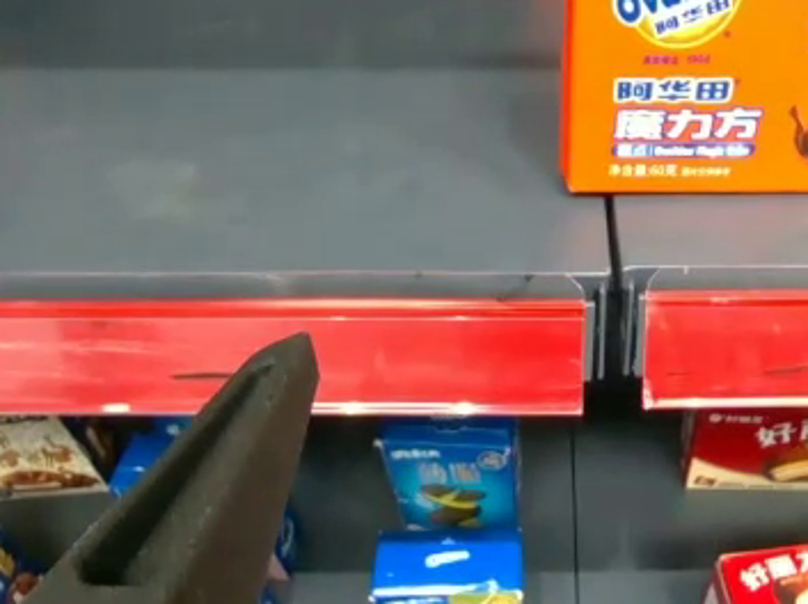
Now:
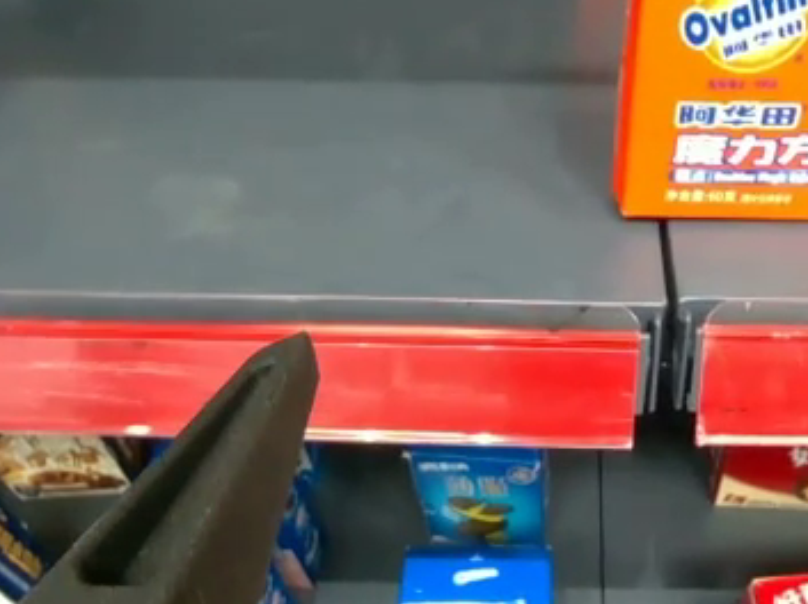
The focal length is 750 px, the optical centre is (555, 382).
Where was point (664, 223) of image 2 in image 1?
[610, 197]
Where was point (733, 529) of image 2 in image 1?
[704, 511]
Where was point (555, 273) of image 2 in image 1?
[504, 246]
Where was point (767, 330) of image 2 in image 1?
[706, 295]
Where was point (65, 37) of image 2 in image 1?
[23, 31]
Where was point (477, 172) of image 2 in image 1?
[430, 154]
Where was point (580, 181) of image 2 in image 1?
[530, 161]
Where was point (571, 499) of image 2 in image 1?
[544, 486]
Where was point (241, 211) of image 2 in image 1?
[199, 195]
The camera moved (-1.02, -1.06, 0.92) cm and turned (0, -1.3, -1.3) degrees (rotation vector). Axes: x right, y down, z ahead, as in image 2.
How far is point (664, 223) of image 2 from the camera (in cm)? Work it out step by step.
In image 1: (610, 197)
Lens distortion: small
Without the rotation = (610, 197) rotated by (0, 1.3, 1.3) degrees = (631, 198)
Parallax in x = 631 - 664 = -33 px
Pixels from centre = 631 - 555 = 76 px
Depth = (focal length × move right - pixels from centre × move ahead) / parallax = (750 × (-1.02) - 76 × 0.92) / (-33) = (-765 - 69.92) / (-33) = -834.92 / (-33) = 25.3 cm
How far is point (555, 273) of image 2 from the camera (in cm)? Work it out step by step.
In image 1: (504, 246)
Lens distortion: small
Without the rotation = (504, 246) rotated by (0, 1.3, 1.3) degrees = (524, 245)
Parallax in x = 524 - 555 = -31 px
Pixels from centre = 524 - 555 = -31 px
Depth = (focal length × move right - pixels from centre × move ahead) / parallax = (750 × (-1.02) - (-31) × 0.92) / (-31) = (-765 - (-28.52)) / (-31) = -736.48 / (-31) = 23.8 cm
